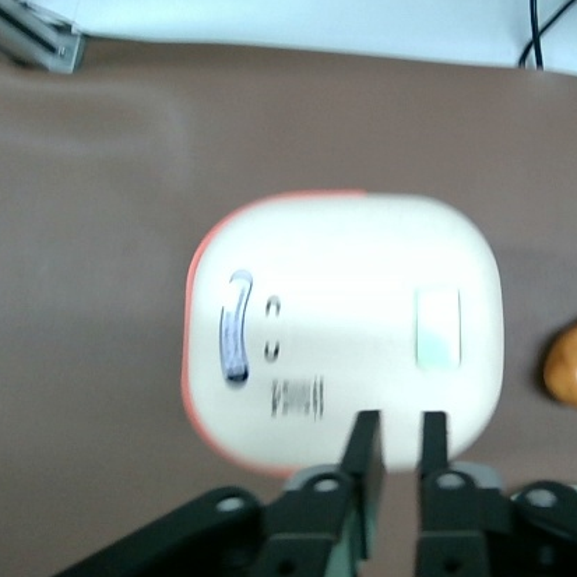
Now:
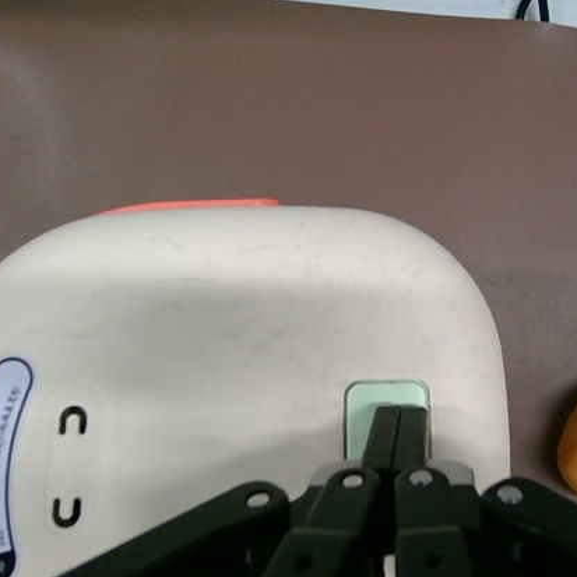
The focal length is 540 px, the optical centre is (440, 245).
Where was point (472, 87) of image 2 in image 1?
[487, 115]
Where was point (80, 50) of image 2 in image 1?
[208, 89]
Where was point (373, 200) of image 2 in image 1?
[415, 196]
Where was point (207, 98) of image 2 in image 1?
[297, 123]
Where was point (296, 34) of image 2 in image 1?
[360, 77]
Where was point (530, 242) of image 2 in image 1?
[527, 227]
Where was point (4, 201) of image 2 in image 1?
[157, 196]
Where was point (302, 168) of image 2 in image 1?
[365, 173]
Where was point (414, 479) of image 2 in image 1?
on the gripper
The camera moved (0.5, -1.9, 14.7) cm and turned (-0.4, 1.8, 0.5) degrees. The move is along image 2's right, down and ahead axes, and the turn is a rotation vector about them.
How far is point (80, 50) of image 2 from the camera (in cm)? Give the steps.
Match in image 1: (208, 89)
Lens distortion: small
Corrected for the turn = (208, 89) rotated by (0.4, -1.8, -0.5) degrees = (186, 85)
Disparity in x = 186 - 80 = 106 px
Pixels from centre = 186 - 440 = -254 px
Depth = (focal length * move right - pixels from centre * move ahead) / disparity = (540 * 0.5 - (-254) * 14.7) / 106 = (270 - (-3733.8)) / 106 = 4003.8 / 106 = 37.8 cm
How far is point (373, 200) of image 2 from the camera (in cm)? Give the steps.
Match in image 1: (415, 196)
Lens distortion: small
Corrected for the turn = (415, 196) rotated by (0.4, -1.8, -0.5) degrees = (398, 192)
Disparity in x = 398 - 373 = 25 px
Pixels from centre = 398 - 440 = -42 px
Depth = (focal length * move right - pixels from centre * move ahead) / disparity = (540 * 0.5 - (-42) * 14.7) / 25 = (270 - (-617.4)) / 25 = 887.4 / 25 = 35.5 cm
